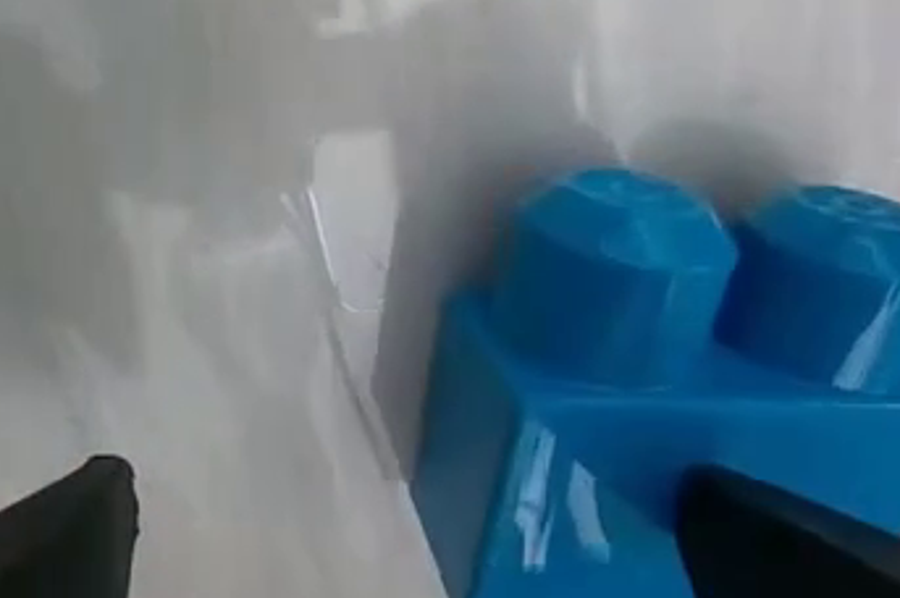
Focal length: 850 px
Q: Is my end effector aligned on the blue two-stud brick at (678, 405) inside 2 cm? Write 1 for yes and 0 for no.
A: 0
